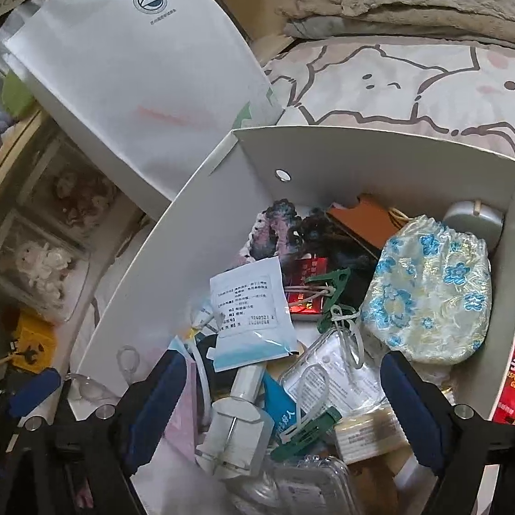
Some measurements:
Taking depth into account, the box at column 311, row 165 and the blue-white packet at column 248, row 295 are 0.135 m apart.
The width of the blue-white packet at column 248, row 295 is 0.057 m.
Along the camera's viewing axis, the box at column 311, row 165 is 0.251 m out.
